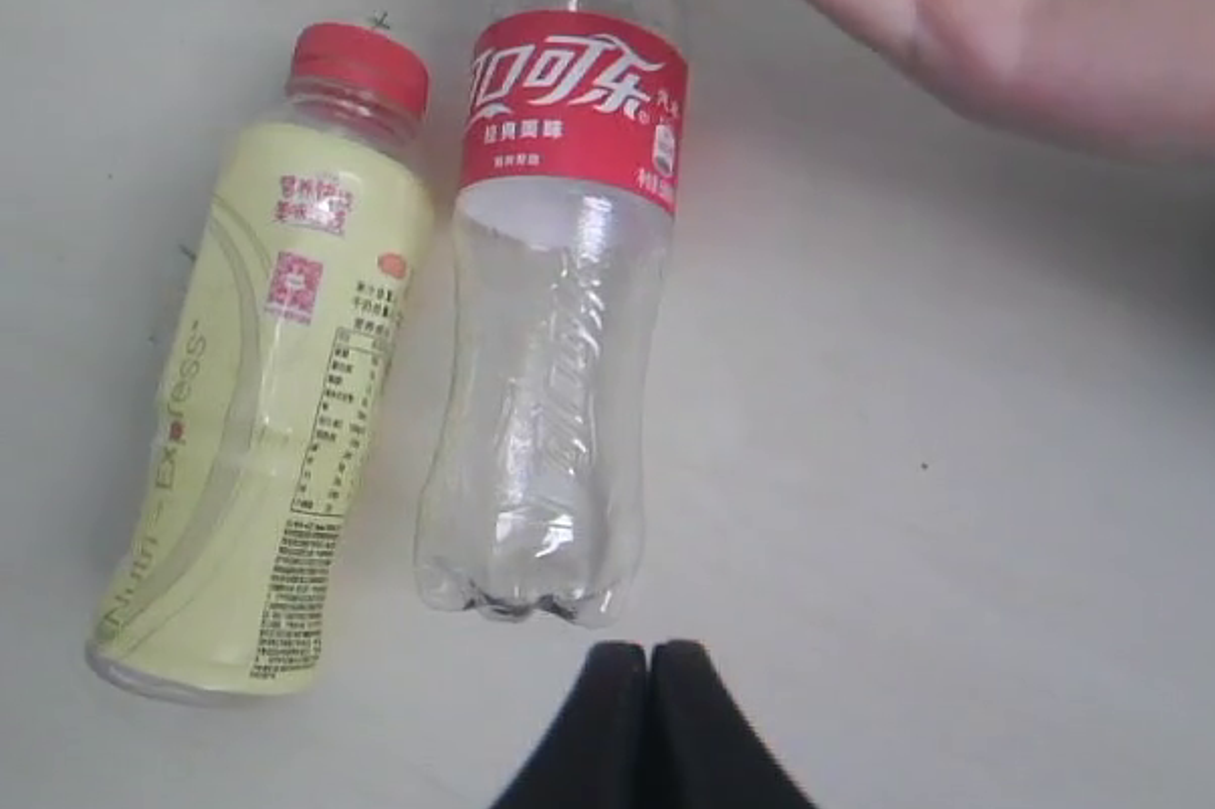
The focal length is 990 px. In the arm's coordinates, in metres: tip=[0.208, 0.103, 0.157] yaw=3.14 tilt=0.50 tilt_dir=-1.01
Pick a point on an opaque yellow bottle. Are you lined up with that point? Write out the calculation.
Opaque yellow bottle: at (315, 237)
Spot straight below the gripper: (800, 588)
Offset right in the picture ≈ -0.127 m
Offset up in the picture ≈ 0.097 m
Picture right, in the arm's axes = (cos(yaw), sin(yaw)) = (cos(3.14), sin(3.14)) = (-1.000, 0.002)
Picture up, in the arm's axes = (-sin(yaw), cos(yaw)) = (-0.002, -1.000)
Move = offset right · picture right + offset up · picture up = -0.127 · (-1.000, 0.002) + 0.097 · (-0.002, -1.000) = (0.127, -0.097) m
Goal = tip + move = (0.208, 0.103) + (0.127, -0.097) = (0.335, 0.006) m
Length of the move = √(0.127² + (-0.097)²) = 0.160 m
Lined up (within 0.02 m)? 0.160 ≥ 0.02, so no
